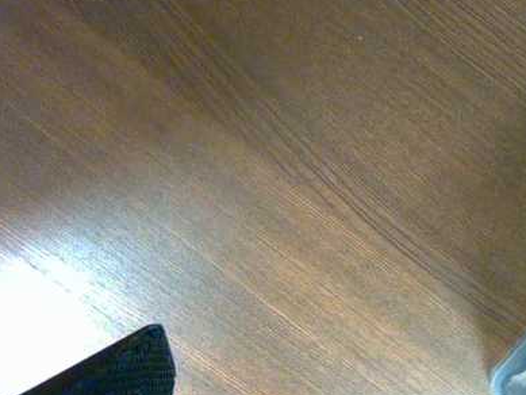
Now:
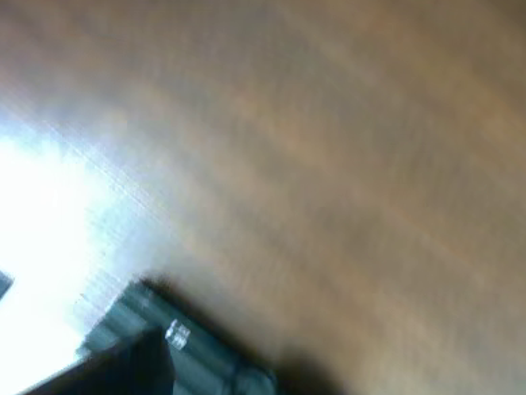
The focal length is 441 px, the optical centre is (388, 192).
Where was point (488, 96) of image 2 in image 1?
[410, 348]
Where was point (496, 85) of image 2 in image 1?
[418, 338]
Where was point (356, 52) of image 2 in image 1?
[294, 311]
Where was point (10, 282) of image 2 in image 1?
out of view
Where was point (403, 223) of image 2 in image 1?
out of view
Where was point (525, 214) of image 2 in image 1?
out of view
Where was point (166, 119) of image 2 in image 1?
hidden
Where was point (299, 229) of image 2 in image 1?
out of view
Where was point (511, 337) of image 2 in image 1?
out of view
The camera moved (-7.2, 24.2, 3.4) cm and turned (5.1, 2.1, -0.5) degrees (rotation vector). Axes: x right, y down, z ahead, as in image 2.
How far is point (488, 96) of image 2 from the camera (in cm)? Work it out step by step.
Same point in image 1: (410, 348)
Lens distortion: small
With the camera's turn undone = (410, 348) rotated by (-5.1, -2.1, 0.5) degrees = (393, 394)
Shift in y = 394 - 96 = 298 px
Pixels from centre = 394 - 192 = 202 px
Depth = (focal length * move down - pixels from centre * move ahead) / shift = (441 * 24.2 - 202 * 3.4) / 298 = (10672.2 - 686.8) / 298 = 9985.4 / 298 = 33.5 cm
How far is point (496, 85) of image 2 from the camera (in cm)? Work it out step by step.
Same point in image 1: (418, 338)
Lens distortion: small
With the camera's turn undone = (418, 338) rotated by (-5.1, -2.1, 0.5) degrees = (401, 383)
Shift in y = 383 - 85 = 298 px
Pixels from centre = 383 - 192 = 191 px
Depth = (focal length * move down - pixels from centre * move ahead) / shift = (441 * 24.2 - 191 * 3.4) / 298 = (10672.2 - 649.4) / 298 = 10022.8 / 298 = 33.6 cm
